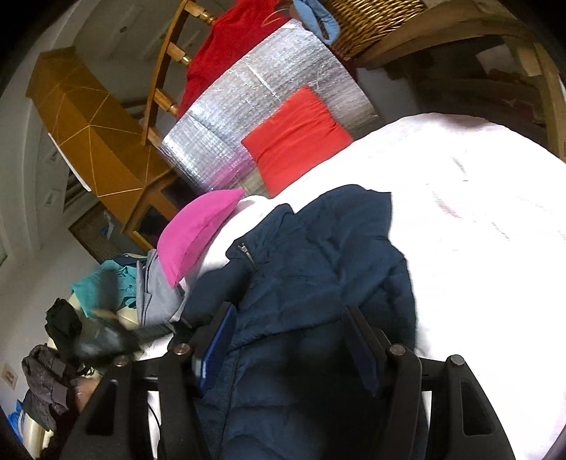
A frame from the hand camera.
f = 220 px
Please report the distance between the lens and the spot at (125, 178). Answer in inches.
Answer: Approximately 34.7 in.
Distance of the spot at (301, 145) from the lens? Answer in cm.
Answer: Approximately 77.1 cm.
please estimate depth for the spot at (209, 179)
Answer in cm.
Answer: Approximately 109.9 cm.
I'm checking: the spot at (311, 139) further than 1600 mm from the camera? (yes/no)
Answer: No.
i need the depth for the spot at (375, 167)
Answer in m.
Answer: Approximately 0.416 m.
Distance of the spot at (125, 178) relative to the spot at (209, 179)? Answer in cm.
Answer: Approximately 48.6 cm.
